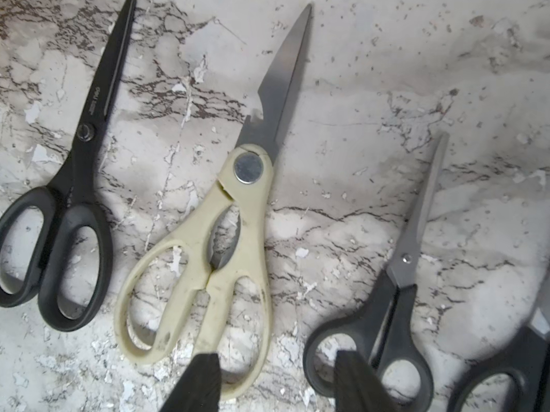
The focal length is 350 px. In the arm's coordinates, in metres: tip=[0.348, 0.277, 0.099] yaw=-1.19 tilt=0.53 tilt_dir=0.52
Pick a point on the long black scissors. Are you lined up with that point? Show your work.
Long black scissors: pixel (376, 326)
Where the gripper would land: (282, 291)
Offset right in the image ≈ 0.047 m
Offset up in the image ≈ -0.012 m
Image right, in the arm's axes = (cos(yaw), sin(yaw)) = (cos(-1.19), sin(-1.19)) = (0.372, -0.928)
Image up, in the arm's axes = (-sin(yaw), cos(yaw)) = (0.928, 0.372)
Move = offset right × image right + offset up × image up = 0.047 × (0.372, -0.928) + (-0.012) × (0.928, 0.372) = (0.006, -0.048) m
Goal = tip + move = (0.348, 0.277) + (0.006, -0.048) = (0.354, 0.229) m
Length of the move = √(0.006² + (-0.048)²) = 0.048 m
Lined up (within 0.02 m)? 0.048 ≥ 0.02, so no
